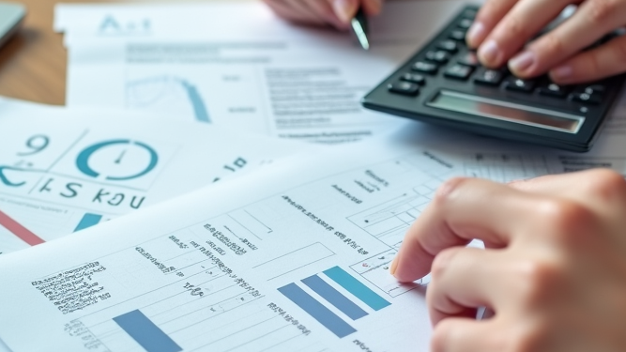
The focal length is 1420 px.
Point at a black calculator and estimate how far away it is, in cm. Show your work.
Pixel: (493, 95)
Endpoints: (388, 78), (604, 118)
Size in pixels = sqrt((604 - 388)**2 + (118 - 78)**2) = 220 px
Physical size ~ 9.4 cm
Distance = focal length * physical size / size in pixels = 1420 * 9.4 / 220 = 60.7 cm
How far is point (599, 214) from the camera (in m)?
0.483
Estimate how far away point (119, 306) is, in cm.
50.5
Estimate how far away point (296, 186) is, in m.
0.564
